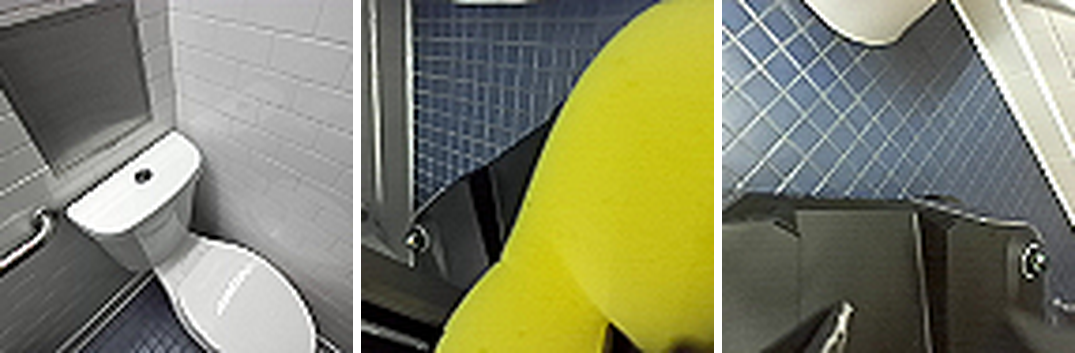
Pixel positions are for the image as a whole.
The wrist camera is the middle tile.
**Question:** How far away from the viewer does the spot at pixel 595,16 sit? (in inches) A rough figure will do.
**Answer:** Approximately 25 in.

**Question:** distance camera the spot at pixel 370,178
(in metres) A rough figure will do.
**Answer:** It's about 1.10 m away.

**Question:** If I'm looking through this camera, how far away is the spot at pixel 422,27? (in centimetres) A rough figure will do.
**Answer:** Somewhere near 101 cm.

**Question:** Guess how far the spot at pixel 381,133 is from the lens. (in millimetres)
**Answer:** The depth is 1090 mm.

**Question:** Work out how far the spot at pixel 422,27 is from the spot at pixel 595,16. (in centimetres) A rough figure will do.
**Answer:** About 59 cm apart.

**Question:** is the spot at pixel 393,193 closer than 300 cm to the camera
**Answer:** yes

